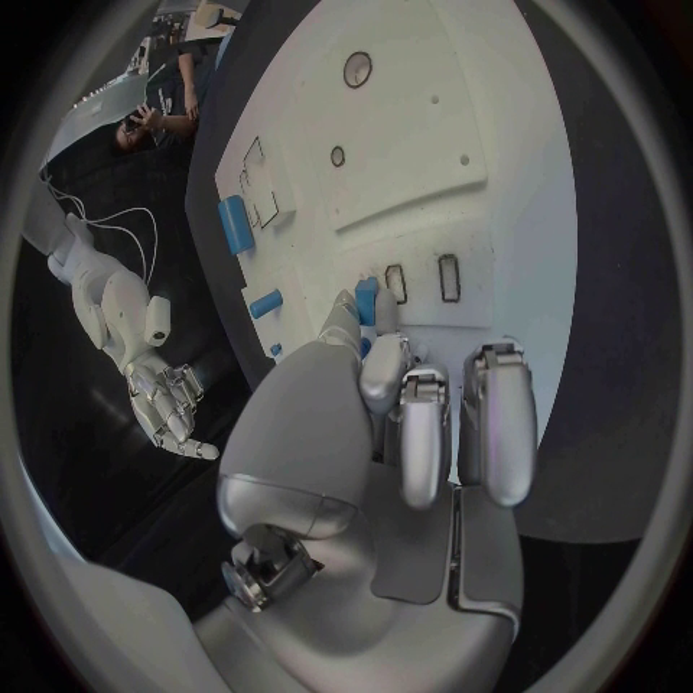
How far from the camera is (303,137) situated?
12.5cm

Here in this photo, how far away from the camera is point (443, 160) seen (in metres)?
0.08

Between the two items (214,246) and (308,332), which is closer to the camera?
(308,332)

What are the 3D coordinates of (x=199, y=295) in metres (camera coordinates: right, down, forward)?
(-0.668, -0.190, 0.726)

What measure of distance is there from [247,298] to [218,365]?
0.83 metres

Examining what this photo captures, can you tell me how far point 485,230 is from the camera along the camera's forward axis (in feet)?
0.28

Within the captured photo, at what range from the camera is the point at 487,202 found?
81mm

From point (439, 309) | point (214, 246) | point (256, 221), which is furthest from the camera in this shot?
point (214, 246)

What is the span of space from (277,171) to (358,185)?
0.289ft

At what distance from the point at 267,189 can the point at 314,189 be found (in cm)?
4.6

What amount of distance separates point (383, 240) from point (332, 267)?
5.6 centimetres

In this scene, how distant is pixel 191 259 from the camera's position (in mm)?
635

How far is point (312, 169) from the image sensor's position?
0.444 feet

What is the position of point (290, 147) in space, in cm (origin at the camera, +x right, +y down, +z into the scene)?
(-5.2, -14.2, 13.7)

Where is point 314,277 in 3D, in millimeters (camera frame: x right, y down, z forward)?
(-34, -54, 185)

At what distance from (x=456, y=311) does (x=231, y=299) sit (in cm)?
38.6

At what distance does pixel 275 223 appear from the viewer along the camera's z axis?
0.569ft

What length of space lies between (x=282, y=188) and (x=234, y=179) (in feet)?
0.38

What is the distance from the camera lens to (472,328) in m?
0.11

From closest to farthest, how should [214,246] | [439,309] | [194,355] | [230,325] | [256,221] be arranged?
[439,309] < [256,221] < [214,246] < [230,325] < [194,355]

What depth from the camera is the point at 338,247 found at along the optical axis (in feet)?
0.50

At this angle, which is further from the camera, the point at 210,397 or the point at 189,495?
the point at 210,397

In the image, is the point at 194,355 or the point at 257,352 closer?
the point at 257,352
